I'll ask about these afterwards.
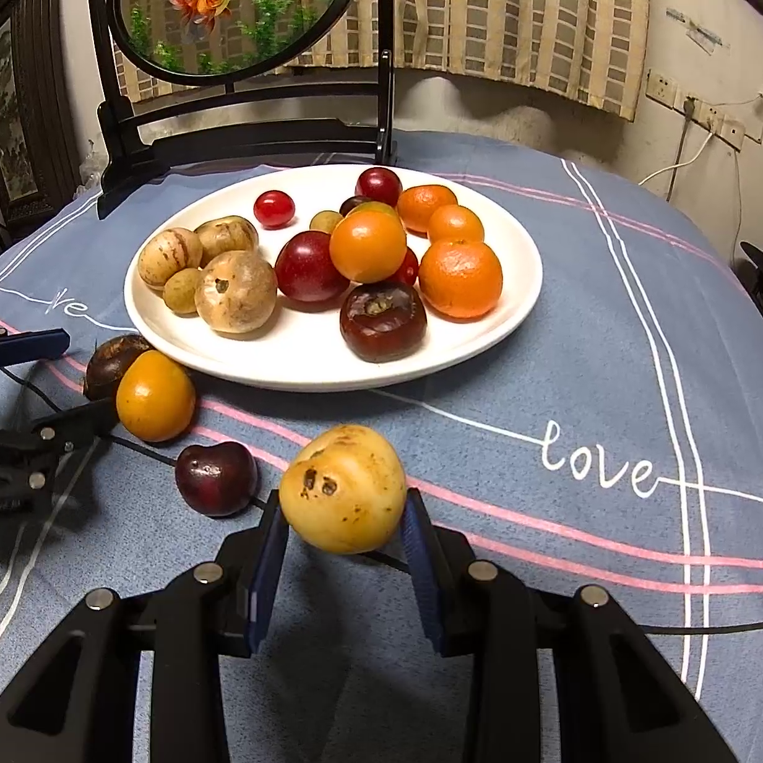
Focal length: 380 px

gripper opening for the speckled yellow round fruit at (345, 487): 1.5 in.
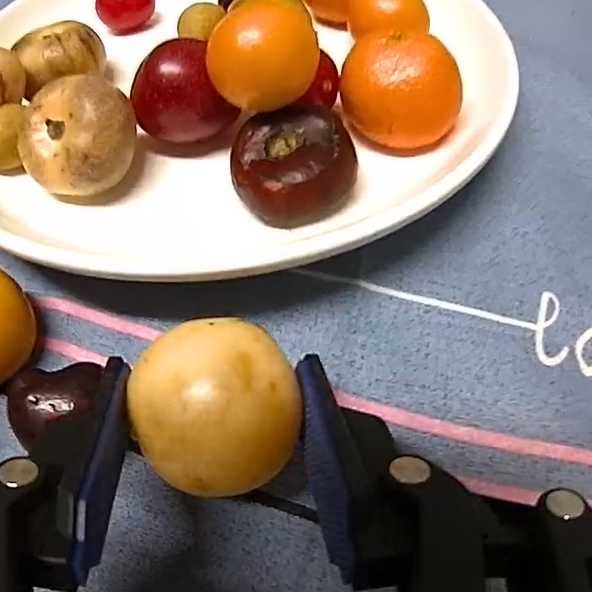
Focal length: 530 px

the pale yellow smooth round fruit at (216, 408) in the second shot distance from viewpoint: 3.8 in.
